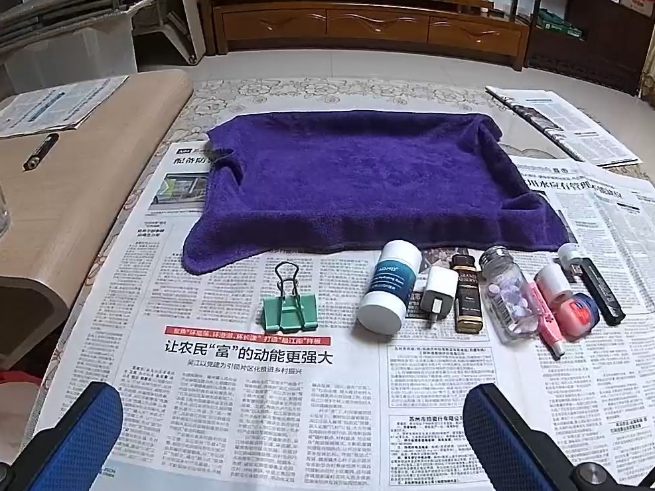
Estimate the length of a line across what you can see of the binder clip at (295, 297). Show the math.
True size ≈ 3.8 cm
Endpoints: (267, 297), (315, 297)
Size in pixels = 315 - 267 = 48 px
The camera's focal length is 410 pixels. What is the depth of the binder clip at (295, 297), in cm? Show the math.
Depth = focal length · true size / size in pixels = 410 · 3.8 / 48 = 32.5 cm
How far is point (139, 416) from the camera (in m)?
0.272
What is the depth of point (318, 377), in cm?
29.2
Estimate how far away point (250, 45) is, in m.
2.023
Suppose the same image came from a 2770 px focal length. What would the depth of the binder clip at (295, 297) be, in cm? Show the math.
Depth = focal length · true size / size in pixels = 2770 · 3.8 / 48 = 219.3 cm
